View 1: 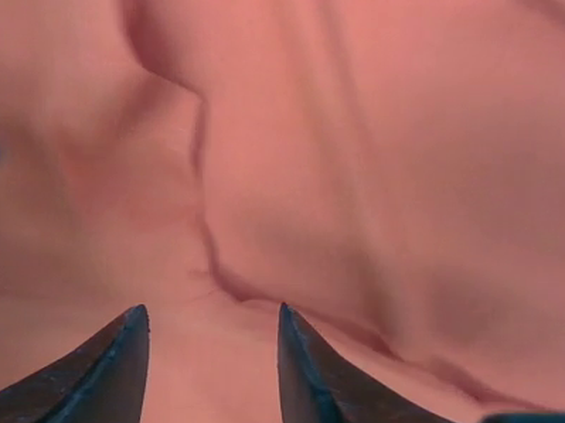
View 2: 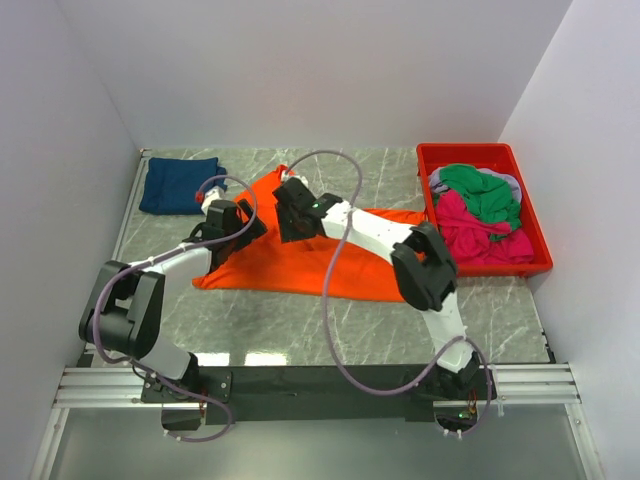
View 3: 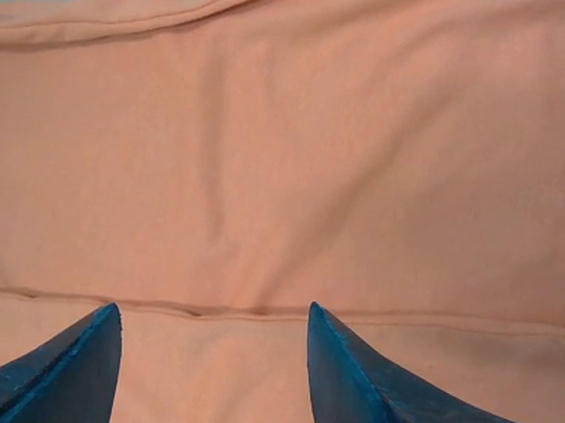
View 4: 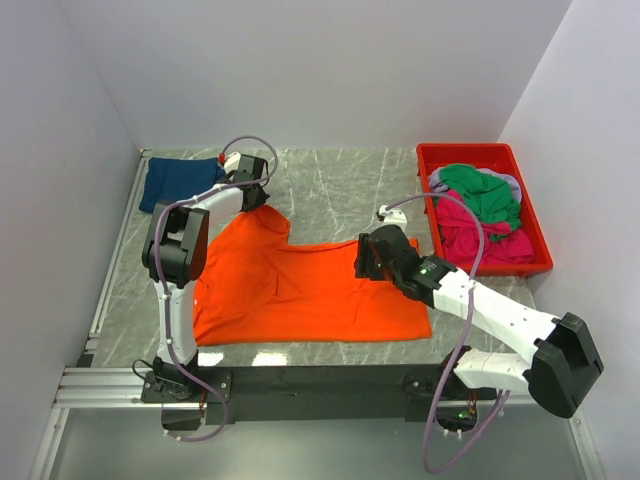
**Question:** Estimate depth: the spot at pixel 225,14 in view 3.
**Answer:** 261 millimeters

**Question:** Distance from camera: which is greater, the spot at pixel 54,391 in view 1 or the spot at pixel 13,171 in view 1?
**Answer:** the spot at pixel 13,171 in view 1

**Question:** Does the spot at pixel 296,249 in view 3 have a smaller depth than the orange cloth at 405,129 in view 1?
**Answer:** no

